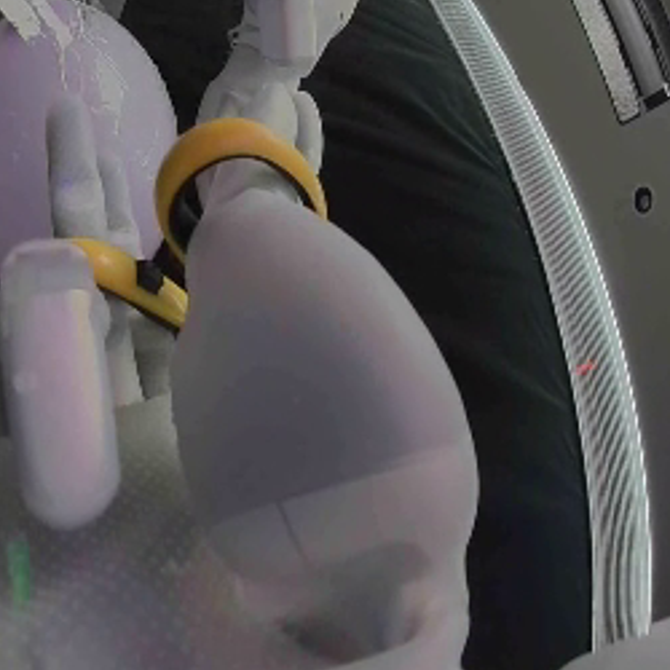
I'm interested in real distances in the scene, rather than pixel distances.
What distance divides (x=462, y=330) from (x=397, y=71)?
0.92 metres

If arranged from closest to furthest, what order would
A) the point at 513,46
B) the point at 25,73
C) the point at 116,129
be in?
1. the point at 25,73
2. the point at 116,129
3. the point at 513,46

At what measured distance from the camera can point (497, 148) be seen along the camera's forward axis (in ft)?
5.21

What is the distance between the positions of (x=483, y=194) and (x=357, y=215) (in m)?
0.67

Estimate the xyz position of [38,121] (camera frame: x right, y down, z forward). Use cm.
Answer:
(-13.2, -7.4, 11.2)

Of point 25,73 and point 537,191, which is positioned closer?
point 25,73

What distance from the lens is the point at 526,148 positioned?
1.48 m

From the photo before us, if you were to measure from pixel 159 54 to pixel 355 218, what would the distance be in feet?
2.41

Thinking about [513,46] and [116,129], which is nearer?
[116,129]

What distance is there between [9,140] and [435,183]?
1.35 metres

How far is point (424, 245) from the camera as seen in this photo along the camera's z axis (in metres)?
1.18

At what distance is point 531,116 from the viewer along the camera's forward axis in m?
1.43

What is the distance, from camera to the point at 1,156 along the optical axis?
4.29 inches

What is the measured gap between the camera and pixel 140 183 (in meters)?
0.17

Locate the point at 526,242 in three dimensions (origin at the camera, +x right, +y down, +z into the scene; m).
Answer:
(0.828, -0.263, 1.474)

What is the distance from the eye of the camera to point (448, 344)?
1.11 meters

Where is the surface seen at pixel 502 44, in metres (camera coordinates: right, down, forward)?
(0.905, -1.035, 1.494)

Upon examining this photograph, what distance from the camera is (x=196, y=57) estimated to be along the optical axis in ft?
3.04

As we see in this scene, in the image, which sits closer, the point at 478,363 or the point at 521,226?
the point at 478,363

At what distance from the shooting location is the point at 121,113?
14.6 centimetres

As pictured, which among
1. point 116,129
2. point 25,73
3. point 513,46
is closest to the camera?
point 25,73

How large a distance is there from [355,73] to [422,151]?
352 mm

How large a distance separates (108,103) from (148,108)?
32 mm
